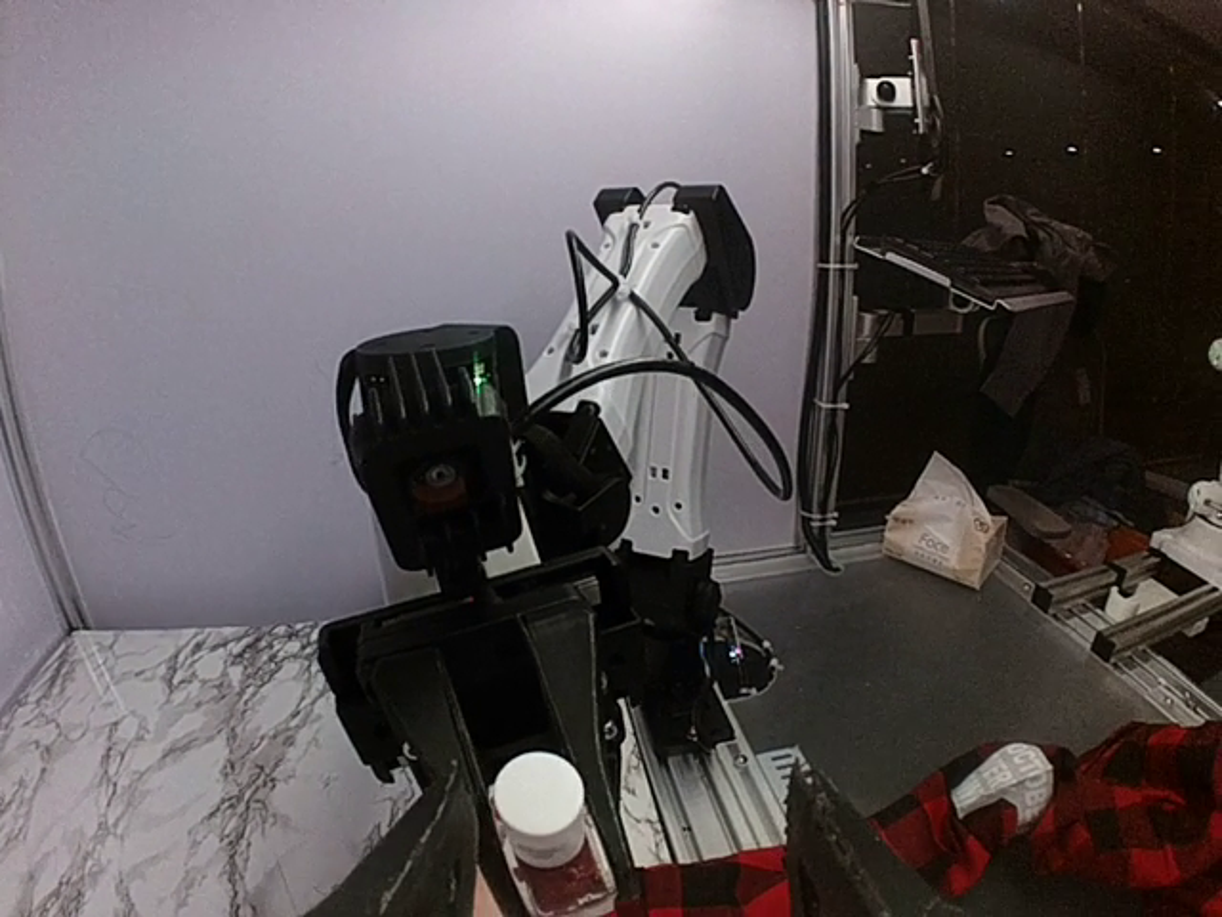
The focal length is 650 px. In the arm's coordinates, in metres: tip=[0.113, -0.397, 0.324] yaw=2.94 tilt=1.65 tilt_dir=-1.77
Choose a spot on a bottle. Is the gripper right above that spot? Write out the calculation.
Bottle: at (550, 849)
Spot straight below the gripper: below the image
Gap right in the image: about -0.014 m
Gap up in the image: about 0.005 m
Image right, in the arm's axes = (cos(yaw), sin(yaw)) = (cos(2.94), sin(2.94)) = (-0.980, 0.200)
Image up, in the arm's axes = (-sin(yaw), cos(yaw)) = (-0.200, -0.980)
Move = gap right * image right + gap up * image up = -0.014 * (-0.980, 0.200) + 0.005 * (-0.200, -0.980) = (0.013, -0.008) m
Goal = tip + move = (0.113, -0.397) + (0.013, -0.008) = (0.126, -0.405) m
Length of the move = sqrt(0.013^2 + (-0.008)^2) = 0.015 m
Lined up (within 0.02 m)? 0.015 < 0.02, so yes
